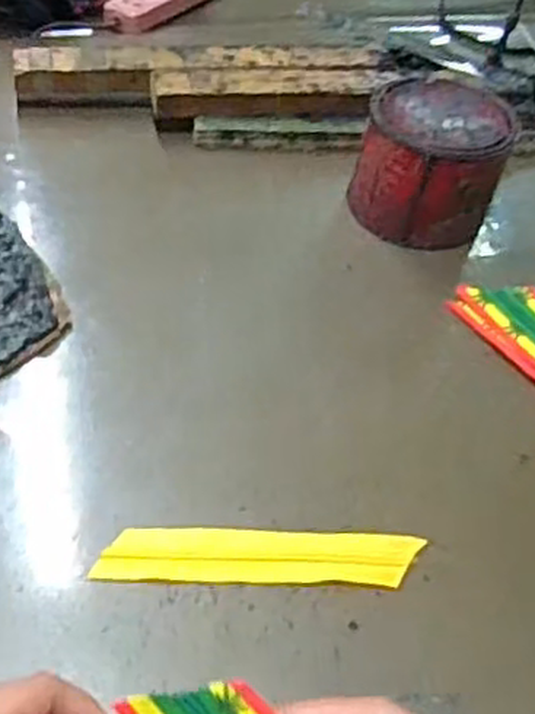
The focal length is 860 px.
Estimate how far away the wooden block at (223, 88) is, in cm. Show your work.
Edges: (13, 80), (386, 80)
Real span ≈ 32.0 cm
Span in the image = 386 - 13 = 373 px
Depth = focal length · real span / span in the image = 860 · 32.0 / 373 = 73.8 cm
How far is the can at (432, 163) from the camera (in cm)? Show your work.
Edges: (452, 78), (407, 248)
Real span ≈ 13.2 cm
Span in the image = √((452 - 407)² + (248 - 78)²) = 176 px
Depth = focal length · real span / span in the image = 860 · 13.2 / 176 = 64.5 cm
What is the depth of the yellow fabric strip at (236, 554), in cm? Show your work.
Edges: (101, 552), (414, 560)
Real span ≈ 16.9 cm
Span in the image = √((414 - 101)² + (560 - 552)²) = 313 px
Depth = focal length · real span / span in the image = 860 · 16.9 / 313 = 46.4 cm
